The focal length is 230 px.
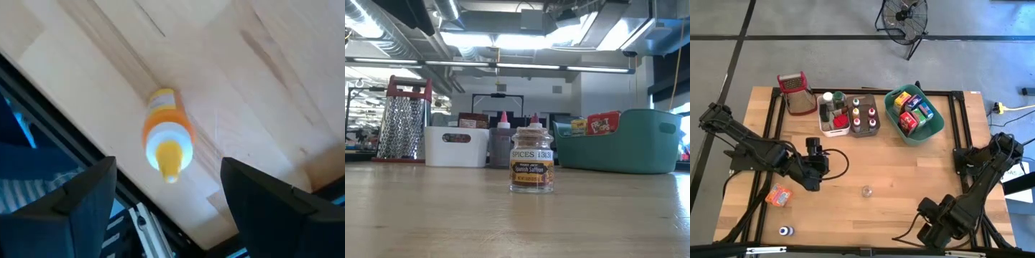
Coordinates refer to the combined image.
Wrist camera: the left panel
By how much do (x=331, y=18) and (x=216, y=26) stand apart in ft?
0.302

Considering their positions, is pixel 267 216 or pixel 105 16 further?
pixel 105 16

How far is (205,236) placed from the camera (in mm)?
288

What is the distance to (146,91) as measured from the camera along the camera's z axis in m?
0.217

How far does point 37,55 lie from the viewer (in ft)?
0.655

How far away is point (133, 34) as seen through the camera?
0.649 ft

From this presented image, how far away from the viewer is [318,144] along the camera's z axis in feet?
0.803

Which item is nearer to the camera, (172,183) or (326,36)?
(326,36)

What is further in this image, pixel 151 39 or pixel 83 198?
pixel 151 39

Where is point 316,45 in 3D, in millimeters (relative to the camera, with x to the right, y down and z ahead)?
(120, -71, 209)

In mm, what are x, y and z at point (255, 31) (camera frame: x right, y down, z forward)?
(69, -82, 202)

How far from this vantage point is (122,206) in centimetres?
25.5

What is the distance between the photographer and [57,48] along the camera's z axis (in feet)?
0.652

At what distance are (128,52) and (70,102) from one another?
74 mm

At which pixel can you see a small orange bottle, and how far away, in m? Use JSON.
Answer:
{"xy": [165, 137], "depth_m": 0.137}

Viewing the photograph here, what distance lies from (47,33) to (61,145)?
0.107 meters

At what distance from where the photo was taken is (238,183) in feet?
0.303

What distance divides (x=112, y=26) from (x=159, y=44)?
0.043 metres
